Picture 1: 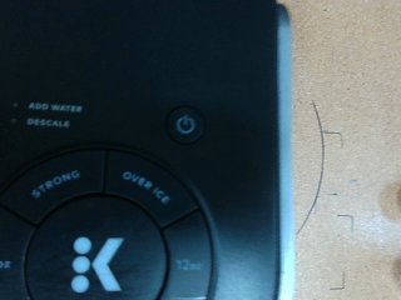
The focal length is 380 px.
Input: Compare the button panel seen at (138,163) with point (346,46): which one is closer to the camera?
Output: the button panel seen at (138,163)
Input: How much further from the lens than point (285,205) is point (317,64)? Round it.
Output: 34 cm
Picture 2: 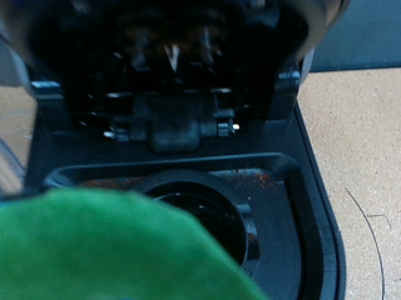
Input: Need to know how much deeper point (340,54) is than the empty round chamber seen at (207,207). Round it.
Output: 41 cm
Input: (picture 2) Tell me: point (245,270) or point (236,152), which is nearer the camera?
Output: point (245,270)
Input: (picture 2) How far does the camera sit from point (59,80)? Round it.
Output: 14 cm
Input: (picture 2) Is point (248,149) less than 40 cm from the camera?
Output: yes
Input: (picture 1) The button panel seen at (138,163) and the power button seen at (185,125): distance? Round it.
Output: 2 cm
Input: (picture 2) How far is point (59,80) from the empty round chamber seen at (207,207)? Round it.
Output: 8 cm
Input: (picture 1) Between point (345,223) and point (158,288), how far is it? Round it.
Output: 38 cm
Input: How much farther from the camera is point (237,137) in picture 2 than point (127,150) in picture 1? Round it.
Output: 5 cm
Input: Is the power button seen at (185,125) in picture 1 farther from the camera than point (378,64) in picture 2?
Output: no
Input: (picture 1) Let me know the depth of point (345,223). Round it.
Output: 45 cm
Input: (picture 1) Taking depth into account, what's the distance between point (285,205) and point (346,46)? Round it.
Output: 41 cm
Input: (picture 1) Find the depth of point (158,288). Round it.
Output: 11 cm
